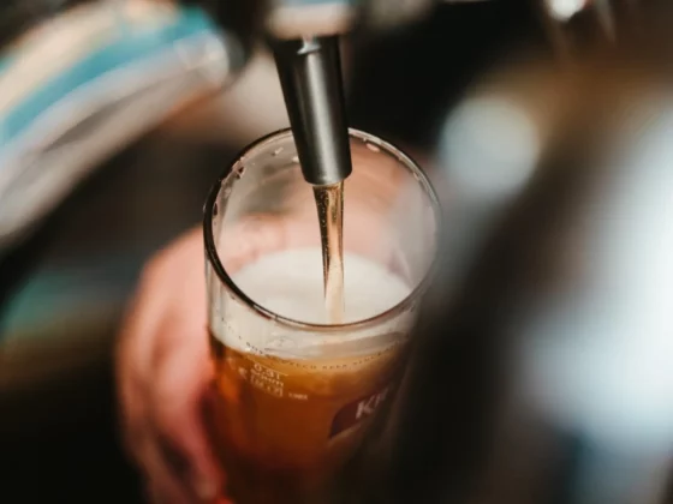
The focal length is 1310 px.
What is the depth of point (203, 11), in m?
0.604
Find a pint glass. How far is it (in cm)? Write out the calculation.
Position in the image: (284, 310)
Edge pixels: (269, 501), (352, 133)
Size in the image = √((352 − 269)² + (501 − 133)²) = 377 px
Physical size ≈ 12.3 cm
Depth = focal length × physical size ÷ size in the image = 1310 × 12.3 ÷ 377 = 42.7 cm
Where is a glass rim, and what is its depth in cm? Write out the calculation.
Position in the image: (287, 319)
Edge pixels: (206, 250), (439, 223)
Size in the image = √((439 − 206)² + (250 − 223)²) = 235 px
Physical size ≈ 7.3 cm
Depth = focal length × physical size ÷ size in the image = 1310 × 7.3 ÷ 235 = 40.7 cm
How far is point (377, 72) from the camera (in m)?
0.607
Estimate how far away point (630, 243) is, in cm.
56.6
